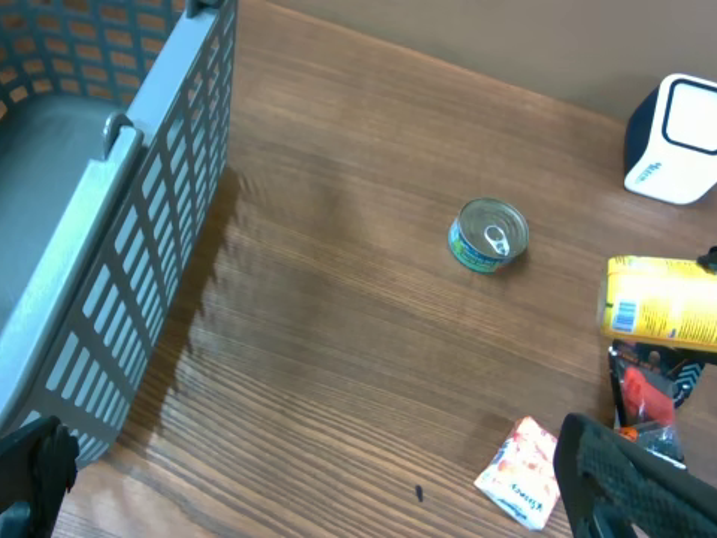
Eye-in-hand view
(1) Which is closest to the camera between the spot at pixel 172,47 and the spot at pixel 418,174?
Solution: The spot at pixel 172,47.
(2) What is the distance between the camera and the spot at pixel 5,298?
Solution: 38.9 cm.
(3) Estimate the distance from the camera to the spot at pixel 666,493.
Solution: 6.9 cm.
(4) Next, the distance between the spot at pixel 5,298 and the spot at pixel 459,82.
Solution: 58.2 cm.
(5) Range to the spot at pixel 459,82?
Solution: 65.9 cm.
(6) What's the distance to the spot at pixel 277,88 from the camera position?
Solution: 59.9 cm.
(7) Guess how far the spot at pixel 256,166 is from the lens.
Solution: 53.7 cm.
